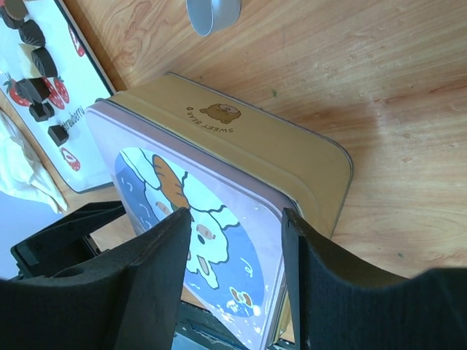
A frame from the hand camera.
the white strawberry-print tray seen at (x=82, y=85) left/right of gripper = Left
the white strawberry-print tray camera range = 36.6 centimetres
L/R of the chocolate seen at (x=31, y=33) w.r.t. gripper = Left
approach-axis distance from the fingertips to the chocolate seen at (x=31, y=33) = 26.9 centimetres
